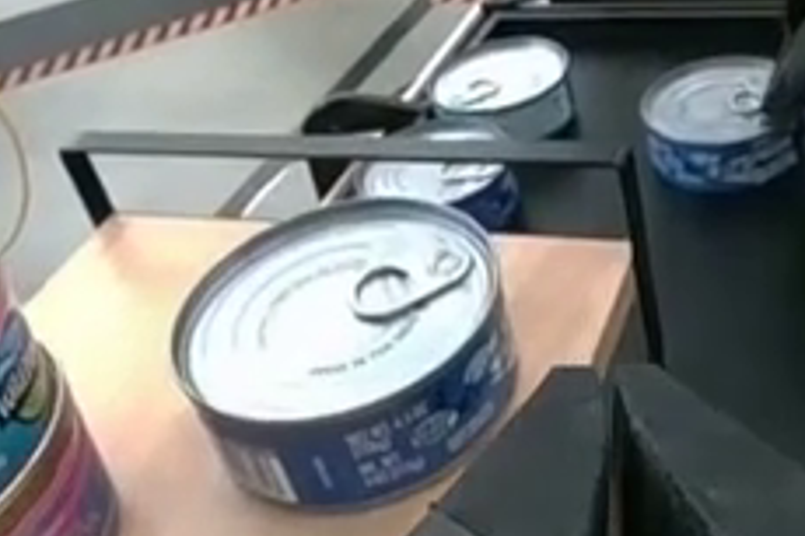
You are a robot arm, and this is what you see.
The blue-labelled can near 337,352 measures 8 cm across.
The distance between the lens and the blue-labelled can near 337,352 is 27 cm.
